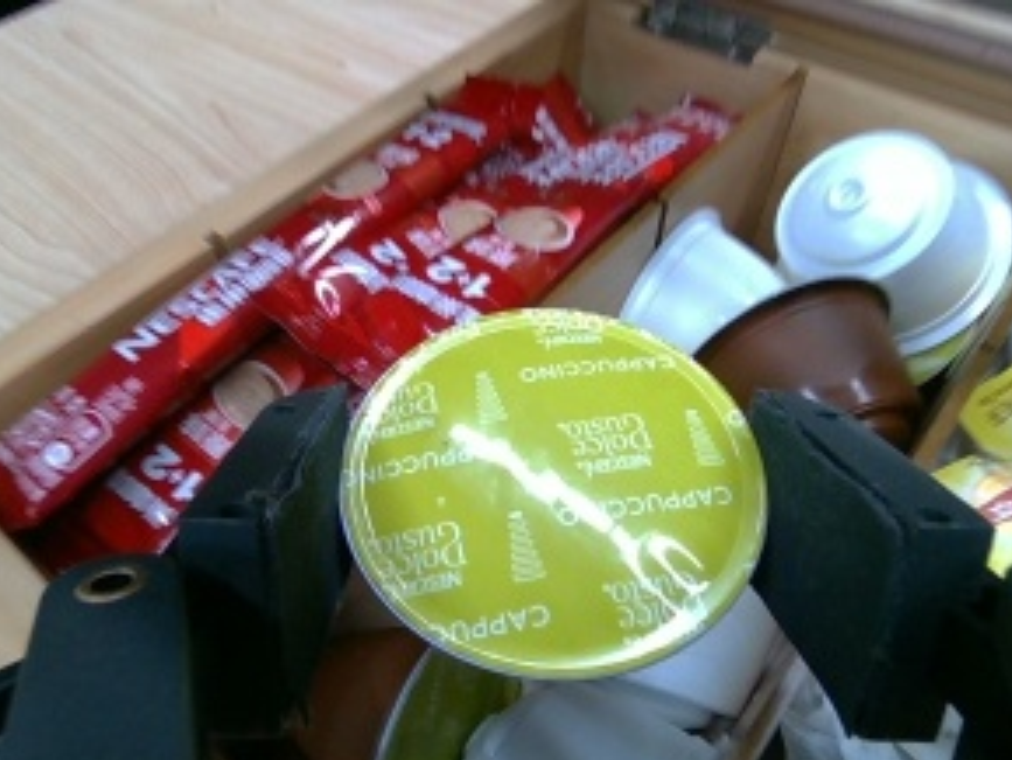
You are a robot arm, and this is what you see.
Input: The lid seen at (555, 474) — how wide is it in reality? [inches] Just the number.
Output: 1.9
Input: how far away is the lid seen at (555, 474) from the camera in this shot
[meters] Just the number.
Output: 0.087
